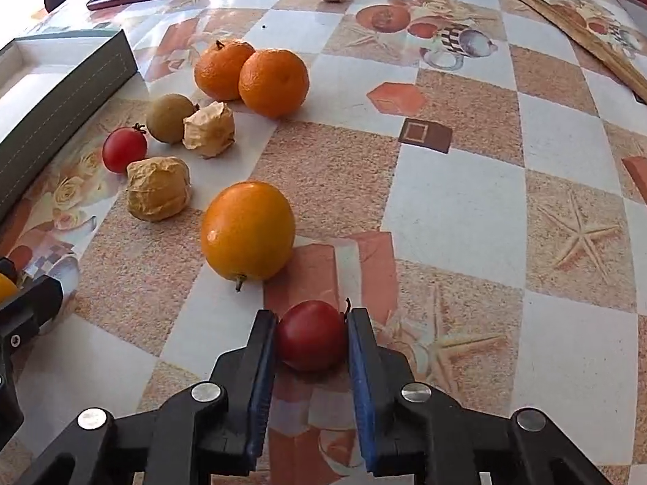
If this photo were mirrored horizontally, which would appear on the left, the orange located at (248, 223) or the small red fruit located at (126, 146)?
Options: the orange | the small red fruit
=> the orange
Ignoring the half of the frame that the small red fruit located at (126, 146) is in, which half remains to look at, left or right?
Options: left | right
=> right
